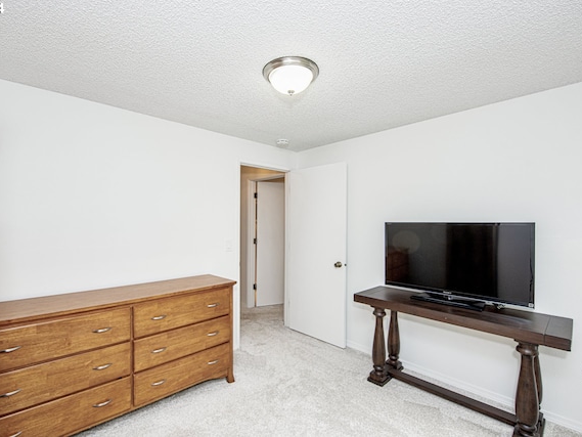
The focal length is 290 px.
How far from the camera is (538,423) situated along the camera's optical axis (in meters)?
2.08

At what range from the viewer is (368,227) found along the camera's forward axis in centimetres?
326

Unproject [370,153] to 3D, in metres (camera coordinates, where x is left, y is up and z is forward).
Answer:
(-0.87, 0.72, 3.24)

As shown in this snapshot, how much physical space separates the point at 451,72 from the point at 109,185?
8.85 feet

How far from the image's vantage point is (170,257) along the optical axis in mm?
2789

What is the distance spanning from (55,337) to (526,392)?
300 centimetres

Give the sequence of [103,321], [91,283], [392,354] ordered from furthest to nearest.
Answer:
[392,354] → [91,283] → [103,321]

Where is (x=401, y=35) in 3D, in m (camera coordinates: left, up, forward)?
(-0.57, 0.95, 1.53)

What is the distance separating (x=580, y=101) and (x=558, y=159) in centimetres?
39

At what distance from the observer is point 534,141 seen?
2253 millimetres

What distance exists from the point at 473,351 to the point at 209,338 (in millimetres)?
2239

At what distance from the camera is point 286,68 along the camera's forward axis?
1.74 m

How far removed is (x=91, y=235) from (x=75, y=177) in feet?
1.55

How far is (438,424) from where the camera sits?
6.95 feet

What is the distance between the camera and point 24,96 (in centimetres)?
206

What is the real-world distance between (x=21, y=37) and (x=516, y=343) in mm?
3794

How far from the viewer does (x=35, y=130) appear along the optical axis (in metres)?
2.10

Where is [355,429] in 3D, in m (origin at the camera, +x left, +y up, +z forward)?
(-0.44, -1.46, 2.05)

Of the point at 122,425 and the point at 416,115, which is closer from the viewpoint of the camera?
the point at 122,425

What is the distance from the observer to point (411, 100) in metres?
2.36

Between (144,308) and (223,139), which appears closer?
(144,308)

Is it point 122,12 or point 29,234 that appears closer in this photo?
point 122,12

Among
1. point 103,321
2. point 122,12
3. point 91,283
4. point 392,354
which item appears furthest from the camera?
point 392,354
